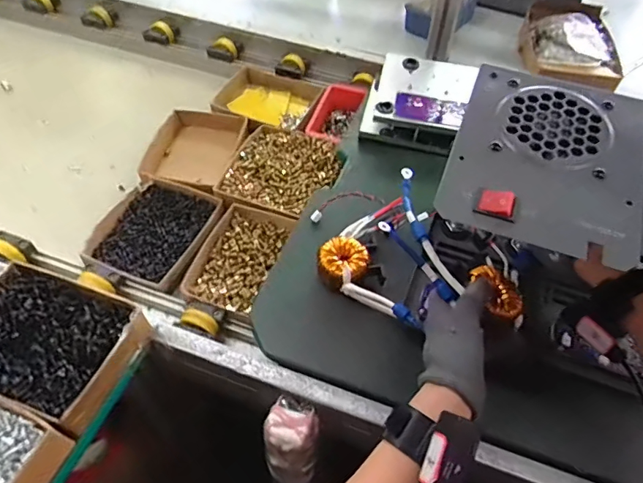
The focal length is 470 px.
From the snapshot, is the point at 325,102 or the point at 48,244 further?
the point at 325,102

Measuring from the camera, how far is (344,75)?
0.884 meters

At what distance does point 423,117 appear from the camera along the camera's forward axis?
66.5 cm

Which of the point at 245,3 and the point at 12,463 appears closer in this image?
the point at 12,463

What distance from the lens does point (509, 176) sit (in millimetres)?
362

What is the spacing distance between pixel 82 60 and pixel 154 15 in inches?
6.69

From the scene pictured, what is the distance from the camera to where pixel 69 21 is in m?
1.010

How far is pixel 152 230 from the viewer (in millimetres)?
704

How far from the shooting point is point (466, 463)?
0.477 meters

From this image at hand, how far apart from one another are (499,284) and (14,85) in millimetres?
956

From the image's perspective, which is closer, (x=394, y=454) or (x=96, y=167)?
(x=394, y=454)

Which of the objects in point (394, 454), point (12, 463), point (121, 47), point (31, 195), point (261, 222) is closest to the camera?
point (394, 454)

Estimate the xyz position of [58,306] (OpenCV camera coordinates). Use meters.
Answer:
(-0.290, 0.072, 0.530)

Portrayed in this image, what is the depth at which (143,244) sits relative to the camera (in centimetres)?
68.8

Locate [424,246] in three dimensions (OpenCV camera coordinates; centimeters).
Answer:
(10.6, 0.6, 48.0)

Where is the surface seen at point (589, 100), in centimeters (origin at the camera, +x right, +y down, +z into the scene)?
(22.6, -11.8, 39.1)

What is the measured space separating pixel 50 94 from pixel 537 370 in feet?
3.130

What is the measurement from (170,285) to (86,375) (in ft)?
0.521

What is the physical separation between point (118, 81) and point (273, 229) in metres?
0.506

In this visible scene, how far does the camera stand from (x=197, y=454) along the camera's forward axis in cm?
105.3

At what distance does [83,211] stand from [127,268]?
16.6cm

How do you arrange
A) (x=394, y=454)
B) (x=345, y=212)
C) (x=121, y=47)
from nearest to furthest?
(x=394, y=454) < (x=345, y=212) < (x=121, y=47)

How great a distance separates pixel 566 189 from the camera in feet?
1.166
